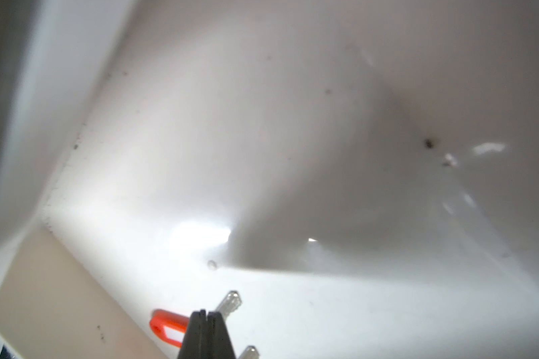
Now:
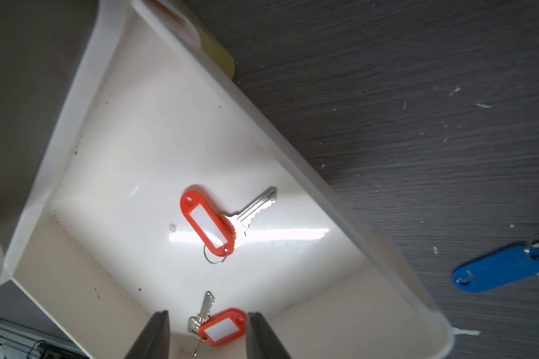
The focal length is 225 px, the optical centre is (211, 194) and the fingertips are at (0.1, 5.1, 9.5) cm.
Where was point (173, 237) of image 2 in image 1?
[212, 275]
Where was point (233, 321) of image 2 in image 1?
out of view
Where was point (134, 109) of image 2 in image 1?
[167, 85]
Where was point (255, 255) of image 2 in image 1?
[339, 313]
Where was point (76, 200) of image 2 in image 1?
[77, 210]
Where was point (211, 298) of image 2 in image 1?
[255, 355]
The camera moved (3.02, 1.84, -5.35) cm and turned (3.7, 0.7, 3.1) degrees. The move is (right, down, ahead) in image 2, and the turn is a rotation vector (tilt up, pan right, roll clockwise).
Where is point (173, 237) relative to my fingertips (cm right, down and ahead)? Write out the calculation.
Same point in image 1: (212, 275)
Lens distortion: small
Without the rotation = (212, 275) rotated by (-3.7, -0.7, -3.1) degrees = (214, 292)
Parallax in y = 292 - 237 = 55 px
Pixels from centre = 292 - 194 = 98 px
Depth = (focal length · move down - pixels from centre · move ahead) / parallax = (225 · 1.84 - 98 · (-5.35)) / 55 = (414 - (-524.3)) / 55 = 938.3 / 55 = 17.1 cm
Right of the camera ≈ -2.9 cm
Down from the camera ≈ 3.0 cm
From the fingertips = (right, down, depth) - fingertips = (-2.9, 3.0, 17.1) - (0.1, 5.1, 9.5) = (-3.0, -2.1, 7.6) cm
Would closing now pinch that exact spot? no
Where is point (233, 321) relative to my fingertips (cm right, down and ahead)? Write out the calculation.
Same point in image 1: out of view, so can't triangulate
Depth by eye ≈ 17.9 cm
Right of the camera ≈ 1.8 cm
Down from the camera ≈ 9.5 cm
From the fingertips = (right, down, depth) - fingertips = (1.8, 9.5, 17.9) - (0.1, 5.1, 9.5) = (1.7, 4.4, 8.4) cm
Would closing now pinch that exact spot? no
